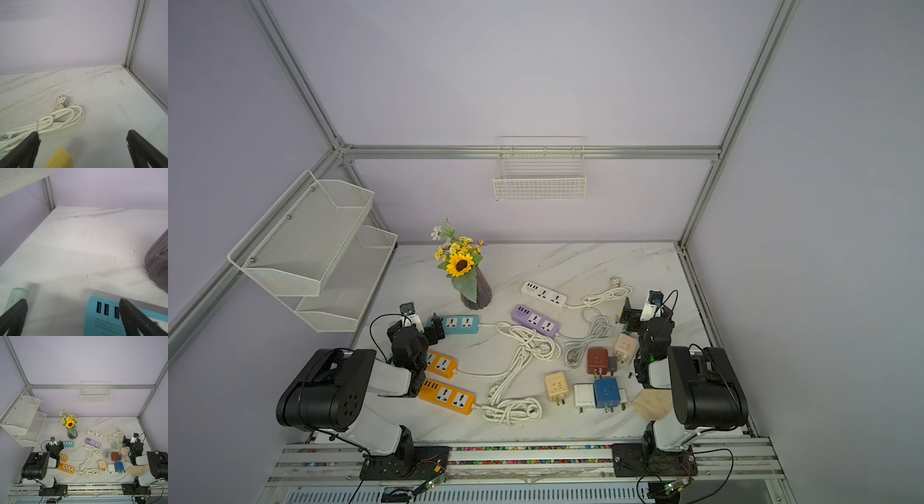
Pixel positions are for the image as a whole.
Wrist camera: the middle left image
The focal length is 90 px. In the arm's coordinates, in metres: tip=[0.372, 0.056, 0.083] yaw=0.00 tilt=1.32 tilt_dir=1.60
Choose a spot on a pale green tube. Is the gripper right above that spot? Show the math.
Pale green tube: pixel (17, 295)
Where the gripper would land: (78, 322)
Gap right in the image ~ -0.086 m
Gap up in the image ~ 0.023 m
Image right, in the arm's axes = (cos(yaw), sin(yaw)) = (cos(0.00), sin(0.00)) = (1.000, 0.000)
Image up, in the arm's axes = (-sin(yaw), cos(yaw)) = (0.000, 1.000)
Move = gap right * image right + gap up * image up = -0.086 * (1.000, 0.000) + 0.023 * (0.000, 1.000) = (-0.086, 0.023) m
Target = tip + move = (0.372, 0.056) + (-0.086, 0.023) = (0.286, 0.079) m
Length of the move = sqrt((-0.086)**2 + 0.023**2) = 0.089 m
Lined up (within 0.02 m)? 0.089 >= 0.02, so no
